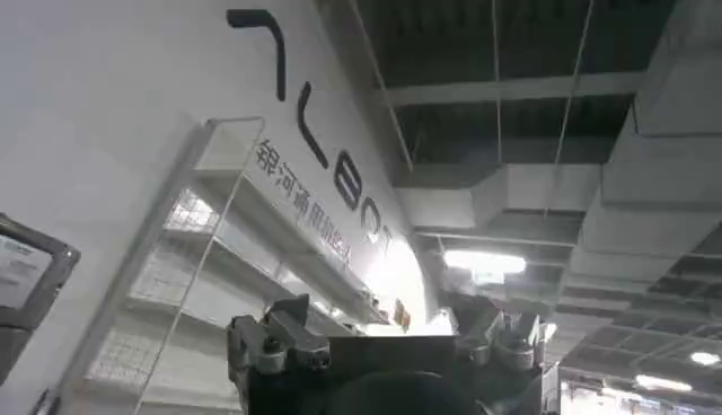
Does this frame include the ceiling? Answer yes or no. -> Yes.
